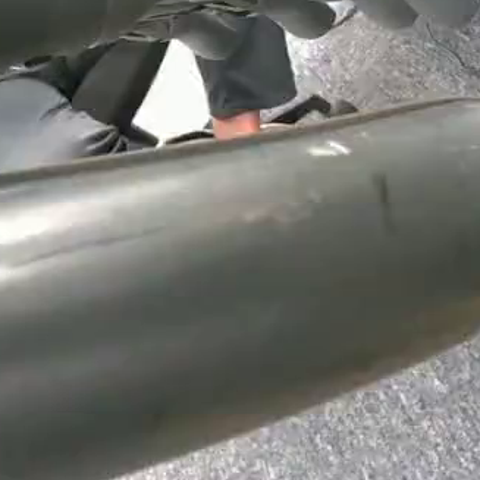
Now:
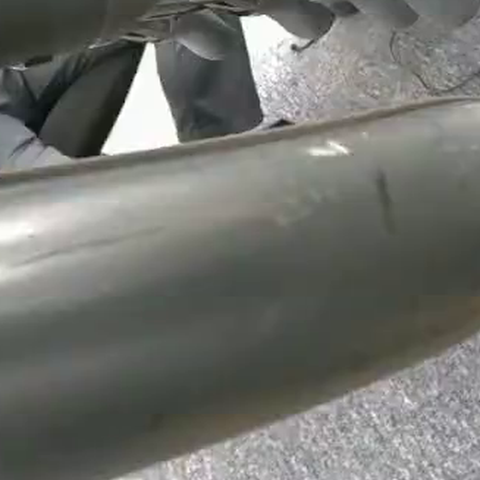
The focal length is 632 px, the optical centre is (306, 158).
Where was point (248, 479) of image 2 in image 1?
[272, 455]
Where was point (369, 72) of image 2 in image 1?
[404, 50]
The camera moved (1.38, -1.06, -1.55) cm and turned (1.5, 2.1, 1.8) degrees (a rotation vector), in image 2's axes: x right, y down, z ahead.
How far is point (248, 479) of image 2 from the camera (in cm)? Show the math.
Match in image 1: (272, 455)
Lens distortion: small
Without the rotation = (272, 455) rotated by (-1.5, -2.1, -1.8) degrees = (258, 478)
Parallax in x = 258 - 248 = 10 px
Pixels from centre = 258 - 306 = -48 px
Depth = (focal length * move right - pixels from centre * move ahead) / parallax = (632 * 1.38 - (-48) * (-1.55)) / 10 = (872.16 - 74.4) / 10 = 797.76 / 10 = 79.8 cm
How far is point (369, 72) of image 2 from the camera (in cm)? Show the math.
Match in image 1: (404, 50)
Lens distortion: small
Without the rotation = (404, 50) rotated by (-1.5, -2.1, -1.8) degrees = (377, 65)
Parallax in x = 377 - 369 = 8 px, too small to triangulate
Depth by eye ~ 110.6 cm
